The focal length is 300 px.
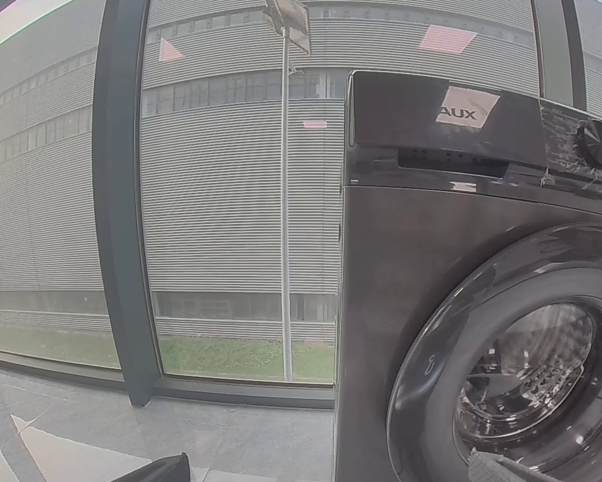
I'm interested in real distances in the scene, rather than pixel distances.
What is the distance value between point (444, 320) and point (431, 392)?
3.39 inches

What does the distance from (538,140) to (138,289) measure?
3.780 ft

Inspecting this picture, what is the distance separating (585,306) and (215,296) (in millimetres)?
1015

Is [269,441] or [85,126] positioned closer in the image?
[269,441]

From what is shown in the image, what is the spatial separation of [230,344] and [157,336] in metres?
0.303

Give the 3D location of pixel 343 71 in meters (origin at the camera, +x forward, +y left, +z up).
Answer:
(0.909, -0.123, 0.539)

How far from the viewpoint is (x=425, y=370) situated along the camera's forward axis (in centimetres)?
27.8

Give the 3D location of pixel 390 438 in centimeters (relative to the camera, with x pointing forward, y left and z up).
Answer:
(29.0, -10.4, -22.8)

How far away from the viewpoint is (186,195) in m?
1.011

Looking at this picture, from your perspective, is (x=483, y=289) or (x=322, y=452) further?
(x=322, y=452)

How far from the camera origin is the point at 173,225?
1027mm

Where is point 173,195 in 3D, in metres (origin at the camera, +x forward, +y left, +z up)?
(1.017, 0.437, 0.165)

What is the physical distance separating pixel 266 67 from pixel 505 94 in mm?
840

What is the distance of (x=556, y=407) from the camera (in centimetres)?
36.5

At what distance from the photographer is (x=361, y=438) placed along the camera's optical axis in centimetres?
32.6

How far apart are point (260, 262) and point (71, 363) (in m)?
1.080

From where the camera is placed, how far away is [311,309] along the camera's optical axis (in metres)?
0.999

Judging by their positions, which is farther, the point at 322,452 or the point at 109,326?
the point at 109,326

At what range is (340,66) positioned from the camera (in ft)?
2.985

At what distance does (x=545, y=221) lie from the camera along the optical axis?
0.275 meters

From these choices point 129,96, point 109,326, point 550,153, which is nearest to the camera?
point 550,153

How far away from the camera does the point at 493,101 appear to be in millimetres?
274

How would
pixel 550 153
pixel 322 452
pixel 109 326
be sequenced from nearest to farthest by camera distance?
pixel 550 153, pixel 322 452, pixel 109 326
